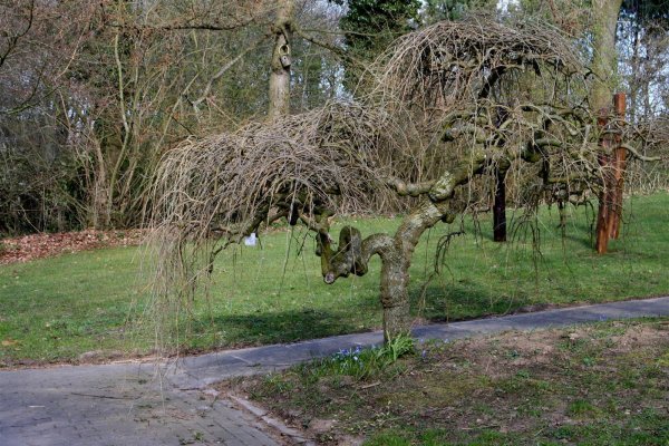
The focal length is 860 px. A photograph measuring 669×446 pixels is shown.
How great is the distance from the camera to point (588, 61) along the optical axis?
9164 mm

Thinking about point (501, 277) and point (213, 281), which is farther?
point (501, 277)

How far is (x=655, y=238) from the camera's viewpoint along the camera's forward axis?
1808cm

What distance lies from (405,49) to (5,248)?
19.8 m

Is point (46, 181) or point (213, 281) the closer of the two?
point (213, 281)

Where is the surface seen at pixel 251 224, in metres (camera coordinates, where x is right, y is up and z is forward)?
(-0.73, -0.01, 7.48)

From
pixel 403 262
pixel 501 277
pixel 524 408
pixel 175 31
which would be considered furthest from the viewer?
pixel 175 31

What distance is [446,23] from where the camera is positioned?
8.03m

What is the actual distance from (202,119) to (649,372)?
15384mm

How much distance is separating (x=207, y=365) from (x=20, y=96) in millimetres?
17073

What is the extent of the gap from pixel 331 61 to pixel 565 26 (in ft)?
46.2

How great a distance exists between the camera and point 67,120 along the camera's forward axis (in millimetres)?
25672

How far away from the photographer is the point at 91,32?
23016mm

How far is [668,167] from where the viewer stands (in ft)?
26.6

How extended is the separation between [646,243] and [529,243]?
7.70ft

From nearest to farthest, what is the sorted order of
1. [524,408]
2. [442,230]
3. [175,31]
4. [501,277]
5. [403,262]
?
[524,408] → [403,262] → [501,277] → [442,230] → [175,31]

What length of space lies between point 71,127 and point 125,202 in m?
2.77

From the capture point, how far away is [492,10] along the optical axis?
29.9 feet

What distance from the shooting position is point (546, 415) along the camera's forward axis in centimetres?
666

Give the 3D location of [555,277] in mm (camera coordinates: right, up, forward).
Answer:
(3843, -939, 14859)

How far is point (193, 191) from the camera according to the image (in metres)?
7.37

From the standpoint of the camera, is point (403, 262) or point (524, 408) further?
point (403, 262)

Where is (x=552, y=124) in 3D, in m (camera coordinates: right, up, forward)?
(2.02, 0.92, 7.94)
